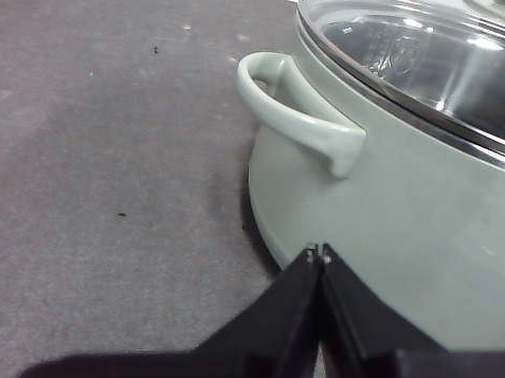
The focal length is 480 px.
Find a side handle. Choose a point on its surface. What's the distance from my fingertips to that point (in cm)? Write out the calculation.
Where the fingertips would meet: pixel (317, 259), depth ≈ 13.3 cm
Side handle: pixel (294, 110), depth ≈ 20.7 cm
Ahead = object depth − fingertip depth = 20.7 − 13.3 = 7.4 cm
Right of the fingertips ≈ -1.0 cm
Down from the fingertips ≈ -4.9 cm
Total distance = √(ahead² + right² + down²) = √(7.4² + (-1.0)² + (-4.9)²) = 8.9 cm
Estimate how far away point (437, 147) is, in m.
0.188
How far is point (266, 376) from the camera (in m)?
0.067
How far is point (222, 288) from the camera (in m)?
0.271
